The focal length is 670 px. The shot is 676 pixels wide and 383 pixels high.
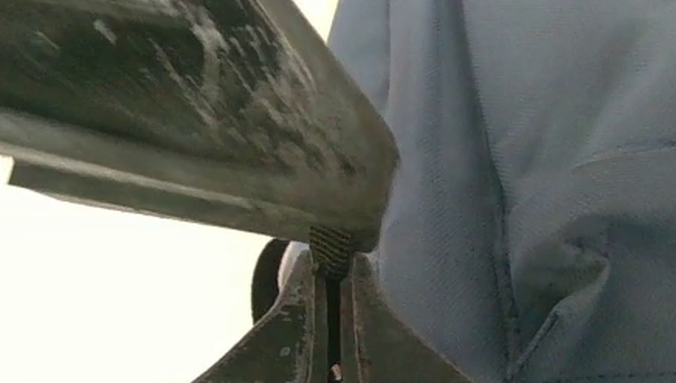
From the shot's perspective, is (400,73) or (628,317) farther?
(400,73)

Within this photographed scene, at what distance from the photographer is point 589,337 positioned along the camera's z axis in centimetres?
16.5

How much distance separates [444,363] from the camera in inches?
3.48

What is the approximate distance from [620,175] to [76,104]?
144 mm

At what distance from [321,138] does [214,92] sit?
1.6 centimetres

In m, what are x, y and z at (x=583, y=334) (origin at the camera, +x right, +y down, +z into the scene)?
(0.061, 0.035, 0.164)

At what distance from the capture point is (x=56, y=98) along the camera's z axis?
0.088 metres

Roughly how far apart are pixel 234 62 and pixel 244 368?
4.0 cm

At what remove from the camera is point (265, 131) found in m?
0.088

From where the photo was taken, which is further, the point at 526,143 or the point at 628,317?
the point at 526,143

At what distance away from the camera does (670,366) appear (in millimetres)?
157

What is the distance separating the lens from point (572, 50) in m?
0.205

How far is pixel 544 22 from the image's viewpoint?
8.47 inches

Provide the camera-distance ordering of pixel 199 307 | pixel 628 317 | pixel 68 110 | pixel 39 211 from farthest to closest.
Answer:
1. pixel 39 211
2. pixel 199 307
3. pixel 628 317
4. pixel 68 110

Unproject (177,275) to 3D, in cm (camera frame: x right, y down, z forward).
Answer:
(-7.7, 4.0, 32.0)

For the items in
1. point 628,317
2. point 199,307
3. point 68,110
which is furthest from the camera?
point 199,307

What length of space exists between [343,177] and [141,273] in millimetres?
260

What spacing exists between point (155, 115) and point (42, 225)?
317mm

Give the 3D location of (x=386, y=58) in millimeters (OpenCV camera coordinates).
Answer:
(17, -47, 238)

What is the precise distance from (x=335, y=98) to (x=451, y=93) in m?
0.135

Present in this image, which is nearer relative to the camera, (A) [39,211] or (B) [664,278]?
(B) [664,278]

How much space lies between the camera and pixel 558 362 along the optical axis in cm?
16.3

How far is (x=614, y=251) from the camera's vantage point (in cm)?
17.3
